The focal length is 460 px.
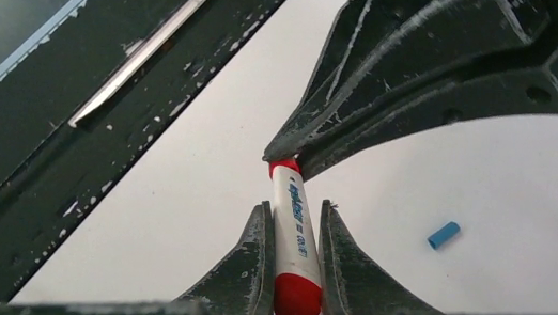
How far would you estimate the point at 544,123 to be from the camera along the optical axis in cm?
45.8

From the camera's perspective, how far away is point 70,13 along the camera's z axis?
15.64 inches

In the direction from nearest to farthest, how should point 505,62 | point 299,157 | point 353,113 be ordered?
point 505,62, point 353,113, point 299,157

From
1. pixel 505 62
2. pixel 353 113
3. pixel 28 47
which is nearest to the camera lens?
pixel 505 62

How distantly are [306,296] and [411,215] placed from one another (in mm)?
333

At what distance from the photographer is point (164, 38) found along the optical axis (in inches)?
16.08

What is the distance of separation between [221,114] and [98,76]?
0.105 meters

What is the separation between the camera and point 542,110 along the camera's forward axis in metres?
0.137

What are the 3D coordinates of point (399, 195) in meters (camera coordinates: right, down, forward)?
(0.111, 0.036, 0.420)

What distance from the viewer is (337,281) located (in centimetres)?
8.8

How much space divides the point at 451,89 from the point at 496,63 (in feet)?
0.056

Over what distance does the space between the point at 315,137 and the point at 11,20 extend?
0.327 m

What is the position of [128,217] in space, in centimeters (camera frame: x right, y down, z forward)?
(-12.1, 4.9, 38.0)

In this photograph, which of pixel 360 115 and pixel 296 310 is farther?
pixel 360 115

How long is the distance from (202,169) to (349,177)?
0.130 m

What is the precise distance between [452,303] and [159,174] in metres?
0.285

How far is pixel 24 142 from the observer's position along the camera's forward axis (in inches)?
14.67

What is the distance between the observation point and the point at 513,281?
0.423m

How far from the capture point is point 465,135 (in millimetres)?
441

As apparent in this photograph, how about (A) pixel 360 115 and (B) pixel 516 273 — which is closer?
(A) pixel 360 115

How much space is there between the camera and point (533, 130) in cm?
45.5

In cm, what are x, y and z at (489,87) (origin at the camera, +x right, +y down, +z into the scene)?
(6.6, -2.2, 14.2)

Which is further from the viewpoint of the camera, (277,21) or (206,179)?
(277,21)
